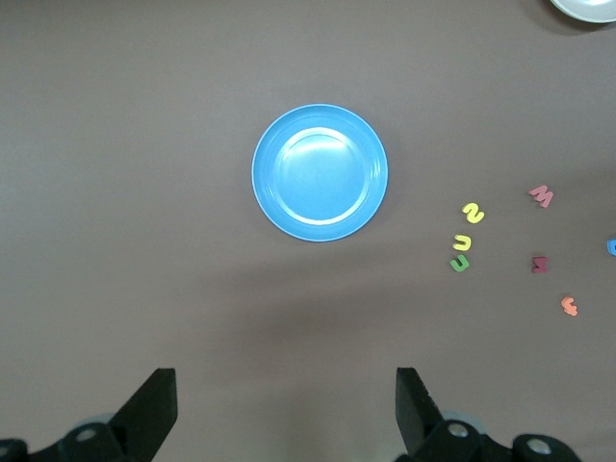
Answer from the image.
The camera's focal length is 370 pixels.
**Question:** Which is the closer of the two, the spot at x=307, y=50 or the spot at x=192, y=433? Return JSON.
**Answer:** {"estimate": "spot at x=307, y=50"}

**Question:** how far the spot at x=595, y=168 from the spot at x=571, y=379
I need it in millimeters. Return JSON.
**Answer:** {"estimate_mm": 349}

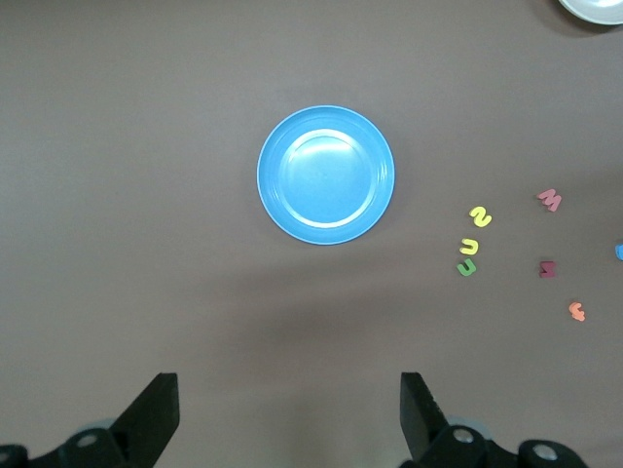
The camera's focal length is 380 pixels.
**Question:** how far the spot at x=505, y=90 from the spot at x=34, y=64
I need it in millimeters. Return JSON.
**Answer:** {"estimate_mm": 683}

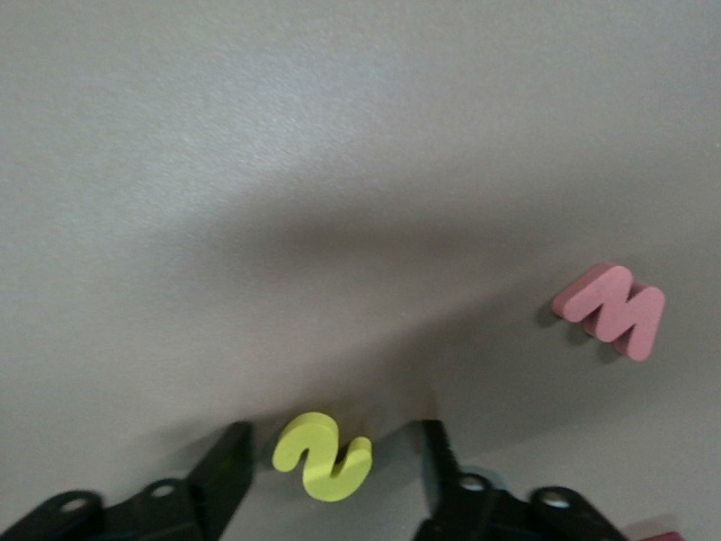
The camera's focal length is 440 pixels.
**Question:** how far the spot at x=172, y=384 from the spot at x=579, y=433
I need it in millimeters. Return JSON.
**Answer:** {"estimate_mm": 143}

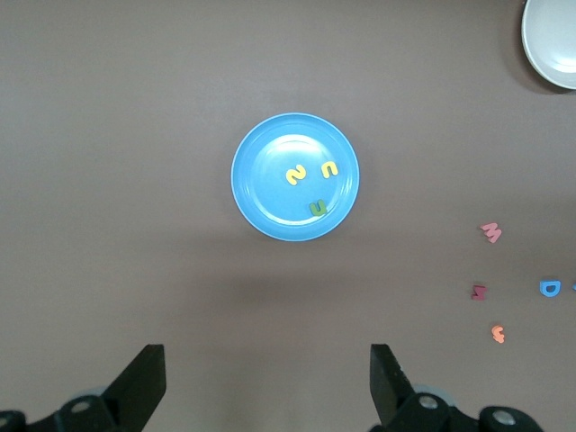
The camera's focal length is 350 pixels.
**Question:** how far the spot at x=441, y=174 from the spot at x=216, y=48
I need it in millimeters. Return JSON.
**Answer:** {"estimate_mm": 407}

